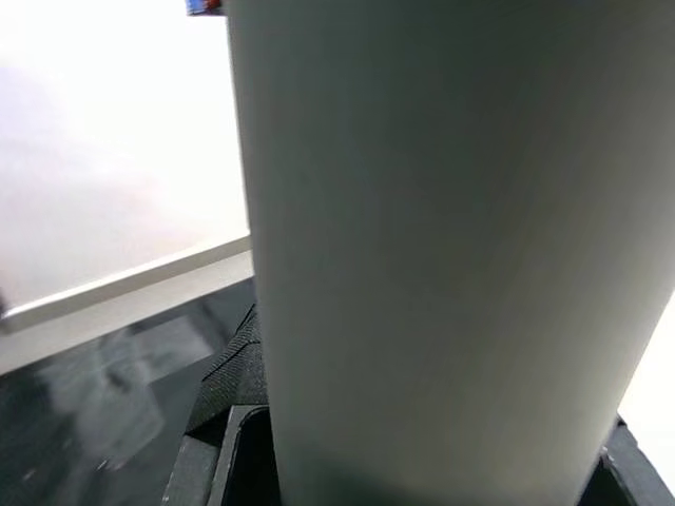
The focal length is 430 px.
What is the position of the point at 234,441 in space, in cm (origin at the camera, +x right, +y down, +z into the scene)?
(-1.5, 2.8, 6.0)

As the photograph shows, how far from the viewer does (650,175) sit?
41mm

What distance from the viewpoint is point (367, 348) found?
5.0cm

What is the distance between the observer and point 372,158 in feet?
0.137

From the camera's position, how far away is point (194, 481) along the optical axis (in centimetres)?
5.8

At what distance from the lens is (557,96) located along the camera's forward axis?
0.123 feet

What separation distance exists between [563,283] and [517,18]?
0.026 meters

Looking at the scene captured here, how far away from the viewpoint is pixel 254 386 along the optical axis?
6.7 cm

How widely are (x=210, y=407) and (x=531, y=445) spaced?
47 millimetres

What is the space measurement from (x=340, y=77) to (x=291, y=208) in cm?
1.5

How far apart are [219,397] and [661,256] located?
0.063m

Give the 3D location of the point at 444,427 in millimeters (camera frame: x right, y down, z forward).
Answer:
(13, 23, 53)

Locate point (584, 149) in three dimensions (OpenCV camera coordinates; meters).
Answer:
(0.023, -0.009, 0.039)

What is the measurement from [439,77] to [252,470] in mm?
57

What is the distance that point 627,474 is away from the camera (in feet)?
0.197

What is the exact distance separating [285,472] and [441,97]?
55 mm

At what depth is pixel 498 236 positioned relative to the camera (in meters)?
0.042

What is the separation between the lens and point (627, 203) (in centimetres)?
4.2
